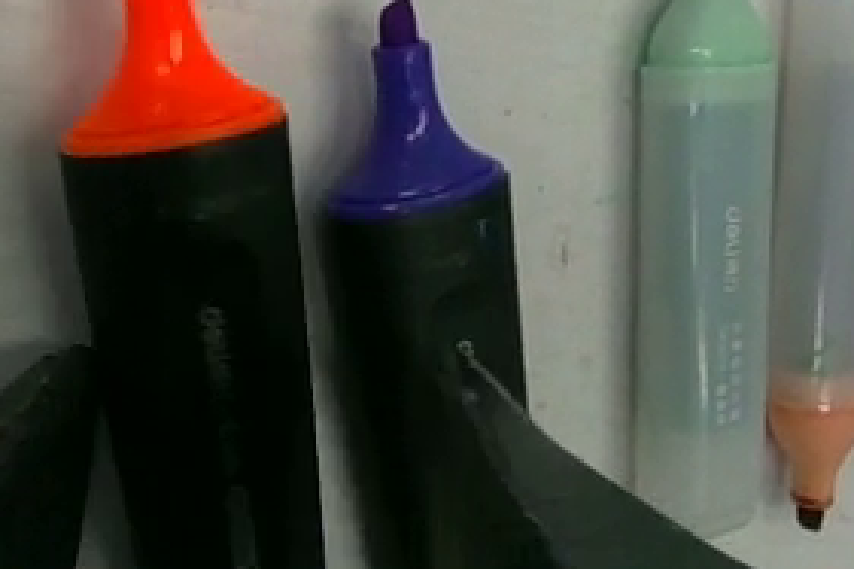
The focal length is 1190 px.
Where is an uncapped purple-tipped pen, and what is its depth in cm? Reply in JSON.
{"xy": [408, 272], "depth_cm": 15.7}
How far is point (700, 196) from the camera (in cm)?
18.5
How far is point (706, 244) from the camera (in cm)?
18.6
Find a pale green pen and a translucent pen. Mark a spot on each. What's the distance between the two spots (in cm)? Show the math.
Pale green pen: pixel (703, 238), depth ≈ 18.6 cm
Translucent pen: pixel (840, 238), depth ≈ 20.2 cm
Gap across the image ≈ 2.9 cm
Depth gap = 20.2 - 18.6 = 1.6 cm
Straight-line distance = √(gap across the image² + depth gap²) = √(2.9² + 1.6²) = 3.3 cm
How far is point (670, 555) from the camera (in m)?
0.09
